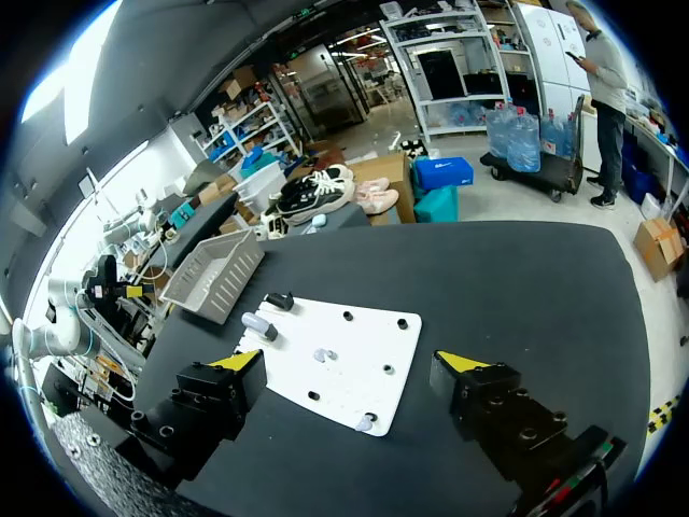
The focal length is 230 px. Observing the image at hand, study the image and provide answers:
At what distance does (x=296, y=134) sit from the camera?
3.027 meters

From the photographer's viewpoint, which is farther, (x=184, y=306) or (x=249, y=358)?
(x=184, y=306)

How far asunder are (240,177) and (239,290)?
8.499ft

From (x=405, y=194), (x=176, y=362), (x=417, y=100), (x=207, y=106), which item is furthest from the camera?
(x=207, y=106)

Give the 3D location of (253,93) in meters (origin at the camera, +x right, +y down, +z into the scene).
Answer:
(-1.465, -2.716, 2.457)

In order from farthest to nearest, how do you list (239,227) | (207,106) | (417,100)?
(207,106), (417,100), (239,227)

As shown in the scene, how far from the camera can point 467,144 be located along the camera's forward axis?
2.127 meters

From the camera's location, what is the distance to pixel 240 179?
2.479 meters

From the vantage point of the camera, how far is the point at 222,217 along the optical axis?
1332mm

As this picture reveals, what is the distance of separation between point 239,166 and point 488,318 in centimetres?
308.4

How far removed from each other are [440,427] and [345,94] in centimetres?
559.4

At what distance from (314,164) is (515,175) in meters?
2.117

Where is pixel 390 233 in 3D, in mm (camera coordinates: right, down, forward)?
(77, -70, 420)

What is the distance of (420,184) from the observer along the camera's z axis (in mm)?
1235

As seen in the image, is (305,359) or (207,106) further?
(207,106)

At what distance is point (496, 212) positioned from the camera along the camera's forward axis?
132.6 cm

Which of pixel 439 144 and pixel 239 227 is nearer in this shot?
pixel 239 227

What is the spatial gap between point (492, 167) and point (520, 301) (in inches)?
74.90

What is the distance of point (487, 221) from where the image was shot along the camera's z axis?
341 millimetres

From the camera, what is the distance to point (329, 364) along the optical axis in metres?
0.282

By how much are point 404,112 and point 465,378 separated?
5125 mm

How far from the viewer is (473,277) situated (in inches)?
11.27

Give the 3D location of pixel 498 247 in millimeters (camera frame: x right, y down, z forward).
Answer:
(233, -36, 298)
